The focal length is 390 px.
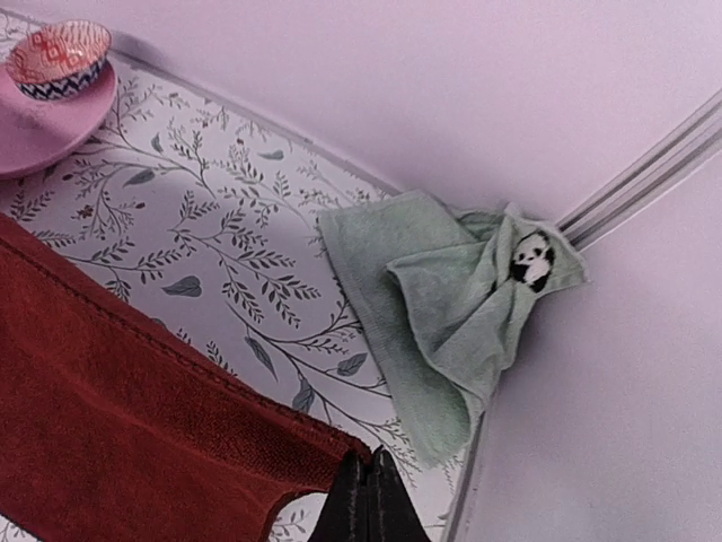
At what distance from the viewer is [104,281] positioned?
0.255m

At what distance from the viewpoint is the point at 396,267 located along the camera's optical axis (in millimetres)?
352

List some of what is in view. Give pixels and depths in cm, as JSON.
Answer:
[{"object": "pale green towel", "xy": [451, 304], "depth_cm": 36.0}]

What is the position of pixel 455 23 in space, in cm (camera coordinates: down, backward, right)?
(-20.4, -26.9, 7.7)

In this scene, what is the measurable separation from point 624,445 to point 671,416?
0.145 ft

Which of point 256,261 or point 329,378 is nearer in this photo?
point 329,378

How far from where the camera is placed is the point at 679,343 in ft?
0.691

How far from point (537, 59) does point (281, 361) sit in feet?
1.070

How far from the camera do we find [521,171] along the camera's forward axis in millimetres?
366

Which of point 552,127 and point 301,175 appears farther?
point 301,175

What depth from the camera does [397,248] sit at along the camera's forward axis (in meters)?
0.376

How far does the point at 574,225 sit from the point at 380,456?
37.0 centimetres

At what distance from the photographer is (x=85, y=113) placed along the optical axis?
0.295 meters

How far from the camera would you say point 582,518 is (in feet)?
0.699

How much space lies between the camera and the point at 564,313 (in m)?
0.360

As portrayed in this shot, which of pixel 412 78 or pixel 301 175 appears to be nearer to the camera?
pixel 412 78

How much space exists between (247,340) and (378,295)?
12.2 centimetres

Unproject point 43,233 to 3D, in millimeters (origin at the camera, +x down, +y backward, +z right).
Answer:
(-30, -247, -270)
